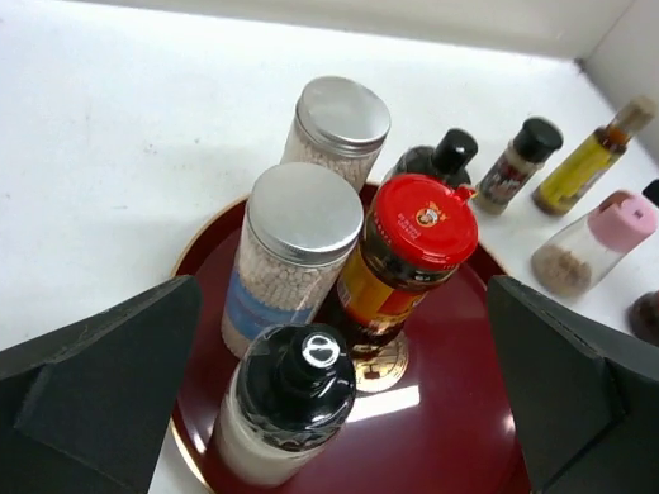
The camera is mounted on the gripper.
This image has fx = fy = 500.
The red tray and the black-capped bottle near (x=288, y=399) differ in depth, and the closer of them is the black-capped bottle.
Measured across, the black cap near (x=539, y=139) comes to 4.4 centimeters.
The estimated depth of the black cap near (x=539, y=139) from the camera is 44.7 centimeters.
